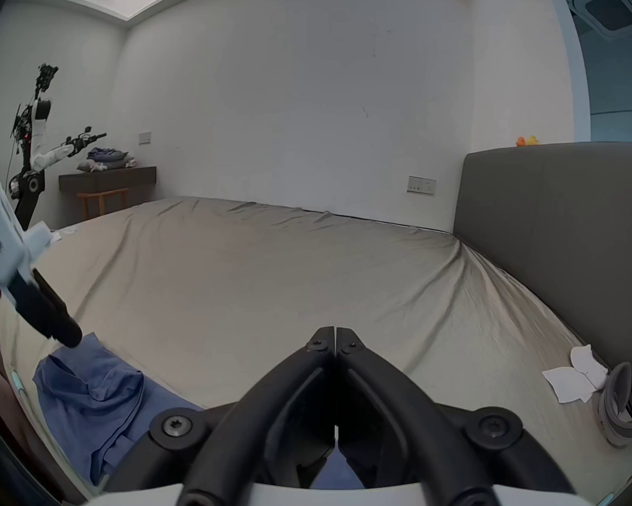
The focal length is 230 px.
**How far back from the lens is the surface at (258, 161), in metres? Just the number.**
1.37

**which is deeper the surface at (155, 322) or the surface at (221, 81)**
surface at (221, 81)

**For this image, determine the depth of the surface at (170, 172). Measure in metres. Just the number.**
1.52

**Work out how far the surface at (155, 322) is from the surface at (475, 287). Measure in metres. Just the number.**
0.82

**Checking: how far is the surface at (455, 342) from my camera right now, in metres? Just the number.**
0.38

